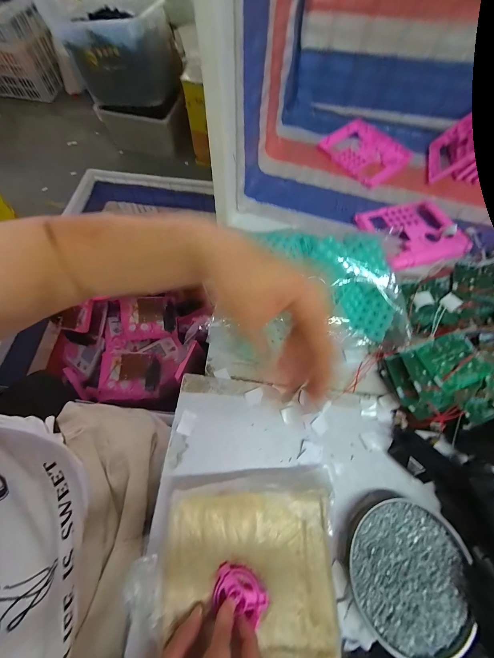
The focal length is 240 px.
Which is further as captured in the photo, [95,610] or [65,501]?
[95,610]

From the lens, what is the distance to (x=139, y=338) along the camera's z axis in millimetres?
757

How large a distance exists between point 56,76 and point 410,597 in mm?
2903

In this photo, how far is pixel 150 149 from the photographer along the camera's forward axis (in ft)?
5.081

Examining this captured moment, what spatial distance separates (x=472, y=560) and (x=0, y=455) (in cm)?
46.8

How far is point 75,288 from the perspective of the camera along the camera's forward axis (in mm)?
236

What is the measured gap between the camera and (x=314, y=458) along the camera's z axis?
31.8 cm

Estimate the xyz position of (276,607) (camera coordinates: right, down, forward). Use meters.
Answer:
(0.030, 0.292, 0.249)

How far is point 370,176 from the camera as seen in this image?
19.74 inches

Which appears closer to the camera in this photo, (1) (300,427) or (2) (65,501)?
(2) (65,501)

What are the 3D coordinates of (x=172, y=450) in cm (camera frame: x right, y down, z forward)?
(-10.0, 16.4, 31.8)

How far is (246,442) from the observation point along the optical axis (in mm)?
329

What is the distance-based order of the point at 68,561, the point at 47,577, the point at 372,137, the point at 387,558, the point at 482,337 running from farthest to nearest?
the point at 372,137 > the point at 482,337 > the point at 387,558 > the point at 68,561 > the point at 47,577

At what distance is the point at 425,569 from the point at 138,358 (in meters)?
0.709

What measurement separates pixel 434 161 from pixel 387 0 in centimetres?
28.6

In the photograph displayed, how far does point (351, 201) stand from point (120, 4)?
1956 mm

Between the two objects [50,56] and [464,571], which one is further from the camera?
[50,56]

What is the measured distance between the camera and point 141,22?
3.433 feet

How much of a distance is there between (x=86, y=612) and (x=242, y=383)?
33.0 cm

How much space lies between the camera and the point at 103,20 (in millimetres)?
1040

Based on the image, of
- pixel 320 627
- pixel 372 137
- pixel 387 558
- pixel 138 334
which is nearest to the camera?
pixel 320 627

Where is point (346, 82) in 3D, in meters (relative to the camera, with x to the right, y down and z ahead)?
(0.217, -0.536, 0.516)

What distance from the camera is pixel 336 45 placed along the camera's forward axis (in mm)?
477
